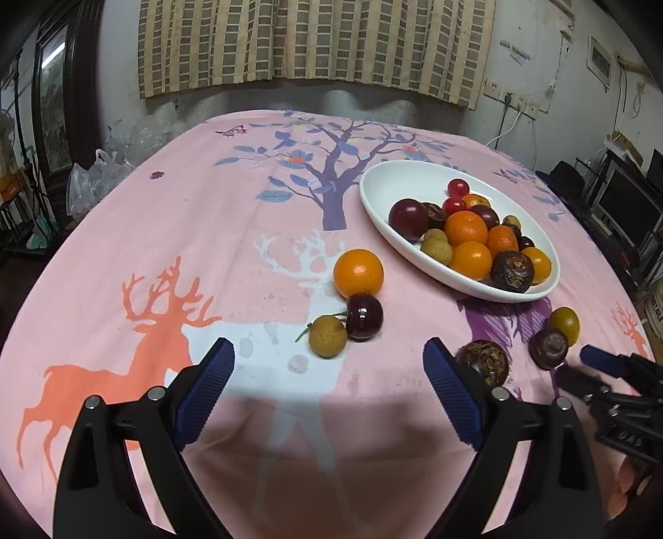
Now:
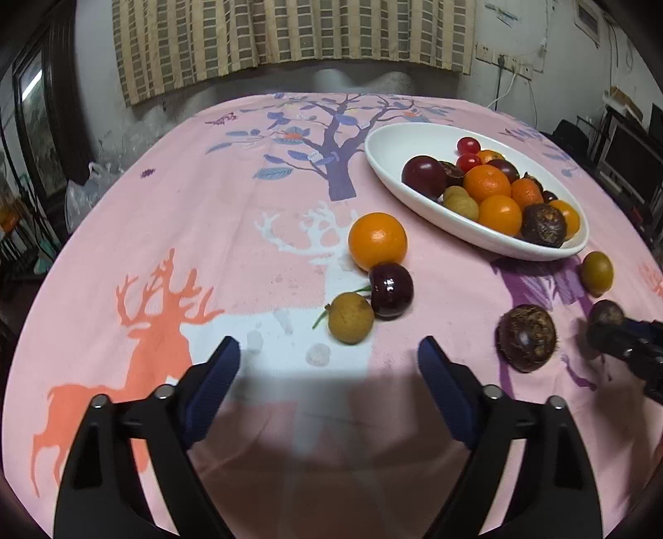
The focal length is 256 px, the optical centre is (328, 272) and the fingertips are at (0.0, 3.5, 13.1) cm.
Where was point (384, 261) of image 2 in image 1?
[361, 292]
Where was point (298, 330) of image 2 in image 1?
[283, 341]
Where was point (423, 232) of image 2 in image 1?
[401, 268]
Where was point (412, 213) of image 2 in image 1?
[393, 250]
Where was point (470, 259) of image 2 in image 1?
[439, 296]
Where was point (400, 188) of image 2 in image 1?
[384, 228]
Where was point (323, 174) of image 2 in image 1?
[320, 203]
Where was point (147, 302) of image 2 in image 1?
[153, 301]
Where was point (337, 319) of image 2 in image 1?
[316, 336]
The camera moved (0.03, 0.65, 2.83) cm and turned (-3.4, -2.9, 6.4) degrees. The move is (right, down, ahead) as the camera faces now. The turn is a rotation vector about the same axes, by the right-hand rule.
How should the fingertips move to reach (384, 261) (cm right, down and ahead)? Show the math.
In image 1: (361, 292)
Lens distortion: small
Without the rotation = (361, 292) rotated by (3.4, 2.9, -6.4) degrees = (375, 272)
Disparity in y = 272 - 261 = 11 px
Pixels from centre = 272 - 272 = 0 px
Depth = (focal length * move down - pixels from centre * move ahead) / disparity = (256 * 0.65 - 0 * 2.83) / 11 = (166.4 - 0) / 11 = 166.4 / 11 = 15.1 cm
Right of the camera = (x - centre x) * depth / focal length = (384 - 328) * 15.1 / 256 = 3.3 cm
Down from the camera = (y - centre y) * depth / focal length = (261 - 272) * 15.1 / 256 = -0.6 cm
Offset = (right, down, depth) - fingertips = (3.3, -0.6, 15.1) - (0.0, 3.5, 13.1) = (3.3, -4.1, 2.0) cm
Between the fingers? no
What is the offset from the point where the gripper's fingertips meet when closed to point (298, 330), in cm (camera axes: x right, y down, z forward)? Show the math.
In image 1: (283, 341)
Lens distortion: small
Without the rotation = (283, 341) rotated by (3.4, 2.9, -6.4) degrees = (304, 328)
Disparity in x = 304 - 298 = 6 px, too small to triangulate
Depth by eye ~ 14.0 cm
Right of the camera = (x - centre x) * depth / focal length = (298 - 328) * 14.0 / 256 = -1.6 cm
Down from the camera = (y - centre y) * depth / focal length = (330 - 272) * 14.0 / 256 = 3.2 cm
Offset = (right, down, depth) - fingertips = (-1.6, 3.2, 14.0) - (0.0, 3.5, 13.1) = (-1.6, -0.3, 0.9) cm
Between the fingers? maybe
